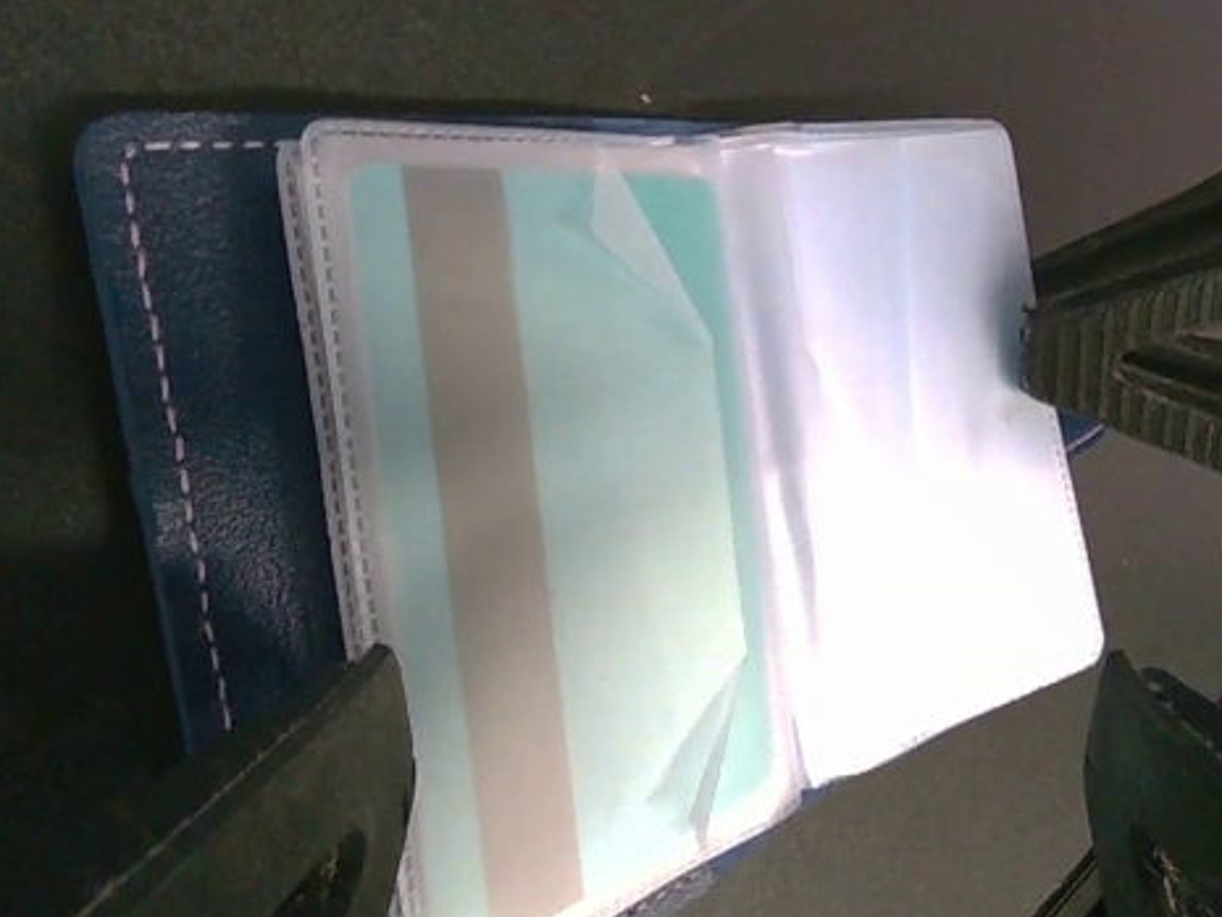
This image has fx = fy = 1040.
<question>length the teal card located at <663, 513> please
In inches, please.</question>
<answer>approximately 3.4 inches</answer>
<question>Camera-to-teal card located at <663, 513> range? In inches, please.</question>
<answer>approximately 5.1 inches</answer>
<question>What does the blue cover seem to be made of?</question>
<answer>Leather or imitation leather</answer>
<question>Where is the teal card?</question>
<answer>The teal card is inside a clear plastic sleeve of the open card holder.</answer>
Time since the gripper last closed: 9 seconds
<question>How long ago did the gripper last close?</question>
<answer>The gripper last closed 9 seconds ago.</answer>
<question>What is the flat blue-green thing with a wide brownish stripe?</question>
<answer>It looks like a plastic card with a stripe along it, such as a bank card seen from the back.</answer>
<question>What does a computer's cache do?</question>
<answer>Stores frequently used data for quick access</answer>
